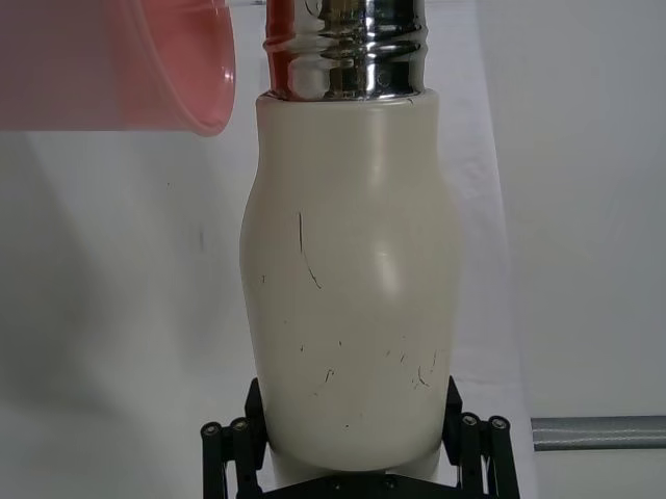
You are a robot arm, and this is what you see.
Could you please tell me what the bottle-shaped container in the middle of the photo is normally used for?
It is normally used for holding drinks and carrying them around.

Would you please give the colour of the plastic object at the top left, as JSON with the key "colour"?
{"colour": "pink"}

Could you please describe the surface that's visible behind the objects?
It is a plain, whitish surface with some soft shadows on the left.

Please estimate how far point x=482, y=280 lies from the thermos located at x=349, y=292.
~17.1 in.

